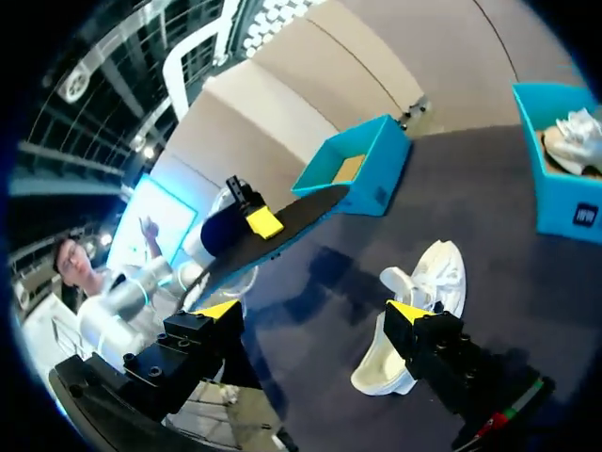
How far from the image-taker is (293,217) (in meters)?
0.203

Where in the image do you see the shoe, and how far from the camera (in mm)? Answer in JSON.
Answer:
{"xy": [428, 277], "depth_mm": 262}

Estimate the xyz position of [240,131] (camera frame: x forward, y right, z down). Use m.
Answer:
(1.472, -0.637, -0.866)

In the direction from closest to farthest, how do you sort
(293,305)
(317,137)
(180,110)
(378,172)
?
(378,172) < (293,305) < (317,137) < (180,110)

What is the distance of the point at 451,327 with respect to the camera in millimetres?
63

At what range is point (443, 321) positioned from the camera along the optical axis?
6.8 cm

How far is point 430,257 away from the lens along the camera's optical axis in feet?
0.987

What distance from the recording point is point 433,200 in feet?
1.370

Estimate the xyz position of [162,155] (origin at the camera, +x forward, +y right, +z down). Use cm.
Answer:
(140.1, -147.4, -73.6)

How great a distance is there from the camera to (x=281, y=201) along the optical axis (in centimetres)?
195.4

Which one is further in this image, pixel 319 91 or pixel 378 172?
pixel 319 91

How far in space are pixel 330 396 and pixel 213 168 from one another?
1869 mm

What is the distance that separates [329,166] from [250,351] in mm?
838

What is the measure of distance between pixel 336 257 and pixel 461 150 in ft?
1.606

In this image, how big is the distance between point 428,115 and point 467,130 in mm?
1890

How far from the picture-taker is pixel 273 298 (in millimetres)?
722

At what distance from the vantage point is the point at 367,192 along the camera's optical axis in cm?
48.2

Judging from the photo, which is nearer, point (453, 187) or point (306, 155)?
point (453, 187)
